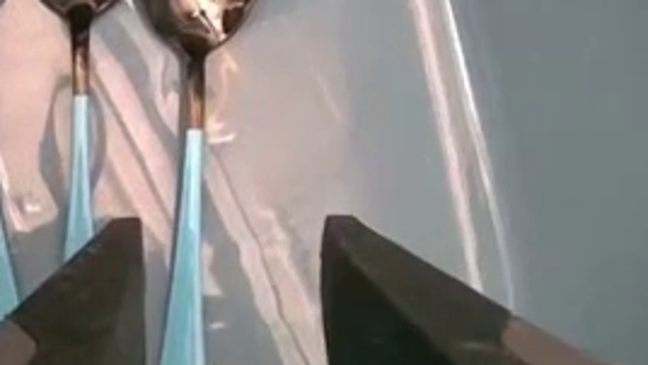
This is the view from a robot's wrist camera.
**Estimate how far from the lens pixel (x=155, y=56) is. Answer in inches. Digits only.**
8.4

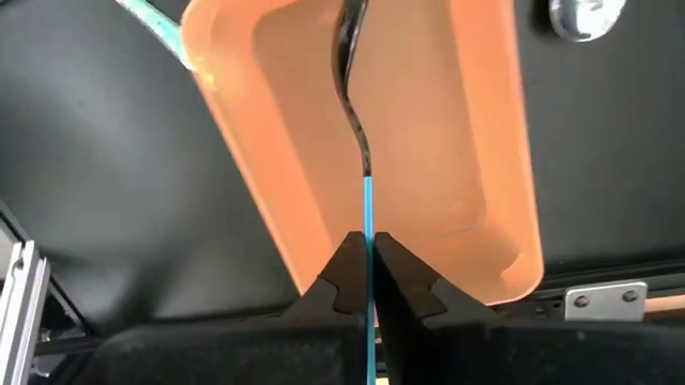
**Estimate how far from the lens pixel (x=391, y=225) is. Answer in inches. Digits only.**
9.3

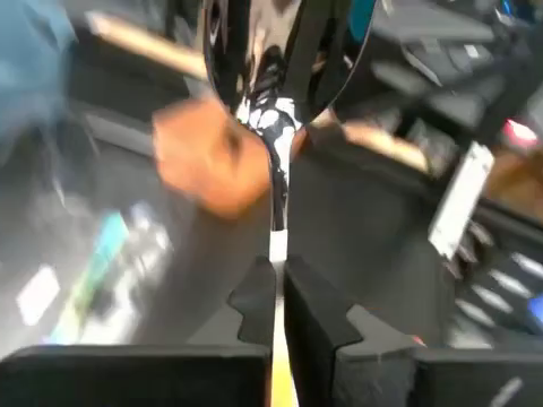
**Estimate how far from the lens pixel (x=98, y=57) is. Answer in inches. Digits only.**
25.3

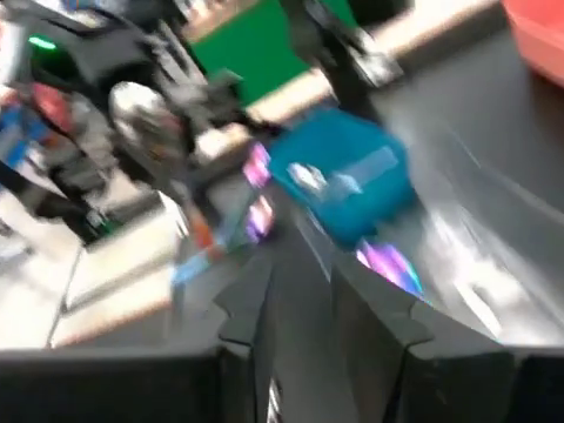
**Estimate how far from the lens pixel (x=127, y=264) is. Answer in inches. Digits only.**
85.8

